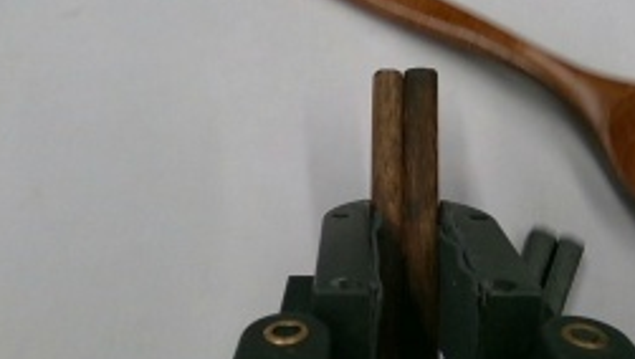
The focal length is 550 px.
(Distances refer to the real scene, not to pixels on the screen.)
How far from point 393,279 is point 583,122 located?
82 mm

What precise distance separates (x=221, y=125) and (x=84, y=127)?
0.121ft

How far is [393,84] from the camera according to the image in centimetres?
9.1

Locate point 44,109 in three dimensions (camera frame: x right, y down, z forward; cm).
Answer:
(-7.4, -1.9, 15.4)

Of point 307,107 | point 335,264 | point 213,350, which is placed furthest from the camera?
point 307,107

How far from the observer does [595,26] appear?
0.154 m

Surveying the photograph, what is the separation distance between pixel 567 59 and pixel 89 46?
0.442 ft

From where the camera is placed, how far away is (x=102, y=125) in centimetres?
15.1

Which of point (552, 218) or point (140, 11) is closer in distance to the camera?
point (552, 218)

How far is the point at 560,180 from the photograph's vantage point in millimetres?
134

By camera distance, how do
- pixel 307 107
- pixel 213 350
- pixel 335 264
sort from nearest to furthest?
pixel 335 264 < pixel 213 350 < pixel 307 107

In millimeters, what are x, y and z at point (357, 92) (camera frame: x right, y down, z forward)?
(11, -23, 150)

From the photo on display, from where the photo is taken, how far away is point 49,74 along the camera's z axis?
0.523ft

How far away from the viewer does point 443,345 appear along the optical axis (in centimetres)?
8.0

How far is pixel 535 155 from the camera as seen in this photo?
138 mm

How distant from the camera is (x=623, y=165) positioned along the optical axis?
125 millimetres

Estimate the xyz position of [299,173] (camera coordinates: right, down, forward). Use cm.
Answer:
(-0.4, -0.1, 14.1)

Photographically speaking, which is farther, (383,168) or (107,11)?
(107,11)

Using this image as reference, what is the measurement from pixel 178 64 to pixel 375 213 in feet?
0.306

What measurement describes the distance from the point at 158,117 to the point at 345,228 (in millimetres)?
85

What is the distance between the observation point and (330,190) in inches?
5.43

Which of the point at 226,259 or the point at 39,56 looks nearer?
the point at 226,259
